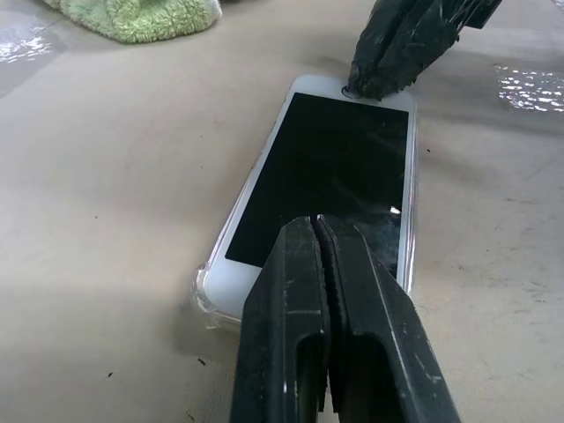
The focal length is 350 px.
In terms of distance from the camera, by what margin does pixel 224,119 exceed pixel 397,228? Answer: About 42 mm.
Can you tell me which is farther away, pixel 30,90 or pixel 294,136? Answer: Pixel 30,90.
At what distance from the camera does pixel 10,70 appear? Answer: About 188 mm.
